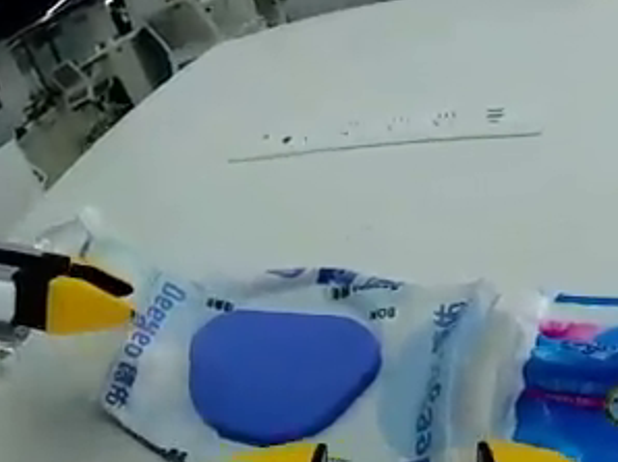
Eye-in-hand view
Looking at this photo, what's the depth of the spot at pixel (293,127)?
That's 44.6 centimeters.

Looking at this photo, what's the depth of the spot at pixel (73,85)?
That's 409.3 centimeters.

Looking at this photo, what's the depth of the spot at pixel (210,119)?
That's 57.2 centimeters.

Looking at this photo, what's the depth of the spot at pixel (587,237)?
That's 20.5 centimeters.

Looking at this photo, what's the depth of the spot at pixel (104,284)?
That's 26.2 centimeters.

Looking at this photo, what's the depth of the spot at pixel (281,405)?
That's 19.0 centimeters.

